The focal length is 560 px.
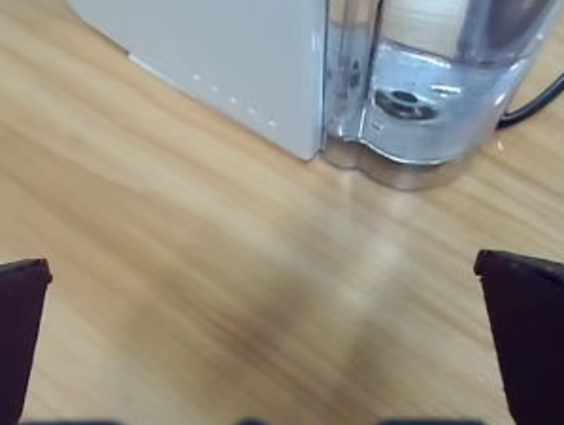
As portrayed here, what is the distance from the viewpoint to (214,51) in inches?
10.36

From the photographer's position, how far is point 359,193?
0.929 ft

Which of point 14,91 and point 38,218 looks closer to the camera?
point 38,218

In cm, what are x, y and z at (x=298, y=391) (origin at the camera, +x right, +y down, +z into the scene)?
(0.8, 7.9, 24.2)

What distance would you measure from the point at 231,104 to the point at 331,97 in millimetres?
63

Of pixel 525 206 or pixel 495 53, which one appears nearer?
pixel 495 53

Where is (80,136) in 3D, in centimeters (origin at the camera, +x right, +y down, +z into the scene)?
(-10.9, -4.1, 30.6)

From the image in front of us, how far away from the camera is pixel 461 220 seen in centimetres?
27.4

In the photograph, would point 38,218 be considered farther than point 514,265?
Yes

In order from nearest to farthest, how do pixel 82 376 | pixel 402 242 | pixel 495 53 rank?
pixel 495 53 < pixel 82 376 < pixel 402 242

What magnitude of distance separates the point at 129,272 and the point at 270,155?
94 millimetres

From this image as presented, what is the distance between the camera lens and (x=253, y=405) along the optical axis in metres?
0.240

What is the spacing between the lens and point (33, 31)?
0.340m

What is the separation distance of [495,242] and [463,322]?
0.138ft

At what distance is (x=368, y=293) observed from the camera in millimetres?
261

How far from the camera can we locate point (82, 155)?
0.301 meters

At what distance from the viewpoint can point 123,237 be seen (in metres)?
0.278

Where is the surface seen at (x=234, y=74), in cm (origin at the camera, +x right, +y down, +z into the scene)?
(-2.2, -6.2, 26.8)

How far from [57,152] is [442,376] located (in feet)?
0.741

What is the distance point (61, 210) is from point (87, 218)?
0.60 inches

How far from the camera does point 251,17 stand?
223 millimetres

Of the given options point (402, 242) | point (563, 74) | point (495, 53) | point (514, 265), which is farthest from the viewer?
point (563, 74)
